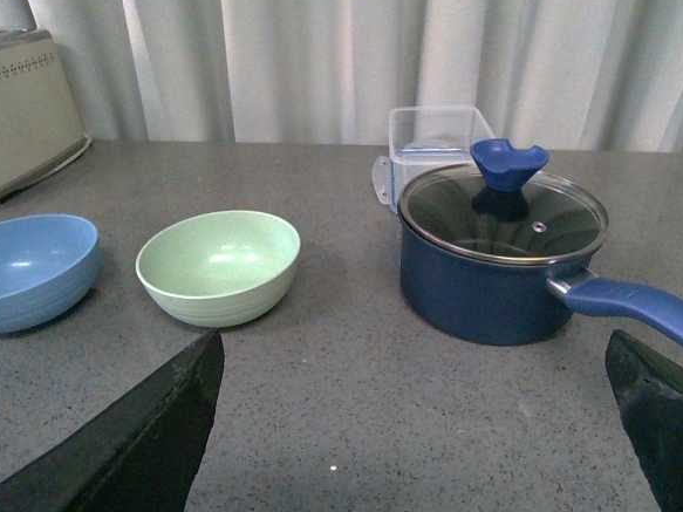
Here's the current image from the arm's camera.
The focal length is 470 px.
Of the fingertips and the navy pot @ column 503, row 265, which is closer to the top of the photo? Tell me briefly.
The navy pot @ column 503, row 265 is closer to the top edge than the fingertips.
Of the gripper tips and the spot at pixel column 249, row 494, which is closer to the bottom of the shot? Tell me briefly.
The spot at pixel column 249, row 494 is closer to the bottom edge than the gripper tips.
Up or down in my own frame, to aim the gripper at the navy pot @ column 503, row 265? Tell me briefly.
Shift down.
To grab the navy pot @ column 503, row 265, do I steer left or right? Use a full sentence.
Relative to my fingers, the navy pot @ column 503, row 265 is on my right.
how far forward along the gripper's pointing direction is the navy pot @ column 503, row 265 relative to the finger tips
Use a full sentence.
In the gripper's forward direction, the gap from the tips to the navy pot @ column 503, row 265 measures 19.4 centimetres.
